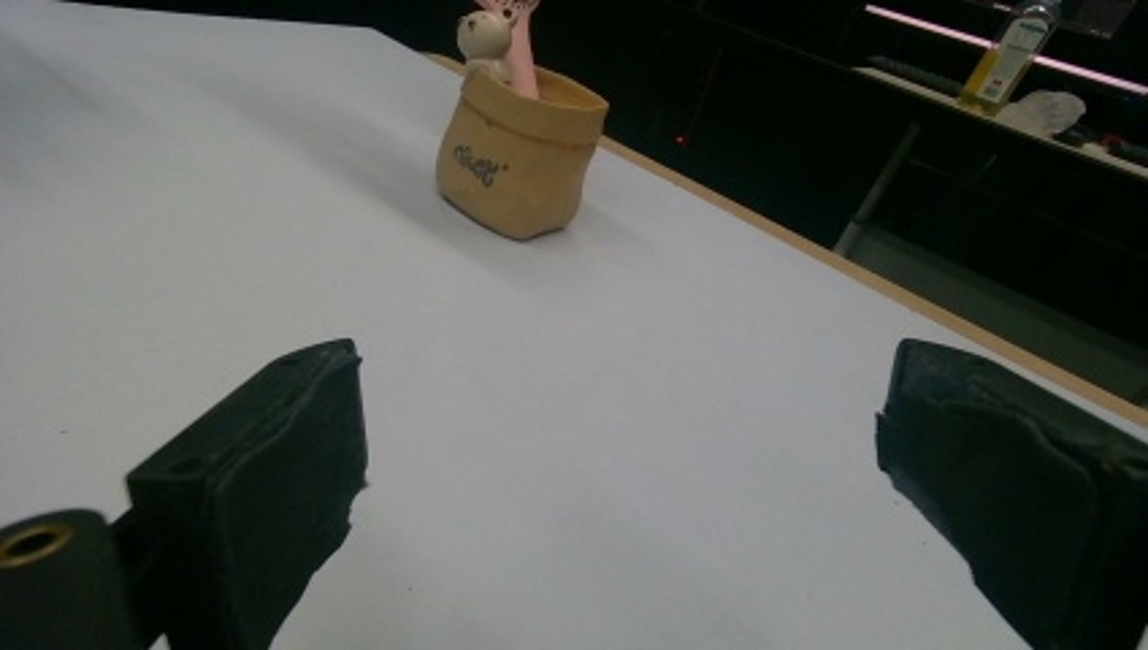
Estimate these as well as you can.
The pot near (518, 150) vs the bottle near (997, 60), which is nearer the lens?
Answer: pot
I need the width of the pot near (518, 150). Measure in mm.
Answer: 77
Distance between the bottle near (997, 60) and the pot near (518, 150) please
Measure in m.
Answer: 1.163
